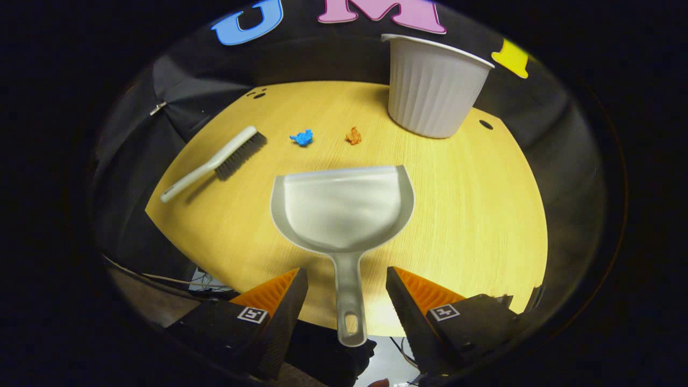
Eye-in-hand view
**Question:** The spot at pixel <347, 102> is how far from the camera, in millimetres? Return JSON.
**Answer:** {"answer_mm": 365}

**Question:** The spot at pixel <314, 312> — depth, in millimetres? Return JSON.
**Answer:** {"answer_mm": 162}

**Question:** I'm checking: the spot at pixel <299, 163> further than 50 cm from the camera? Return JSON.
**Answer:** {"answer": false}

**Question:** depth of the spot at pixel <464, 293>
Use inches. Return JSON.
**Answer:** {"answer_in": 6.0}

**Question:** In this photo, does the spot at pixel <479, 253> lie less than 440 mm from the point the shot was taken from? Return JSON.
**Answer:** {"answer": true}

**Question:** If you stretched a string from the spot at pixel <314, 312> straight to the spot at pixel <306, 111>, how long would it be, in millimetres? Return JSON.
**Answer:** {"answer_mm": 429}

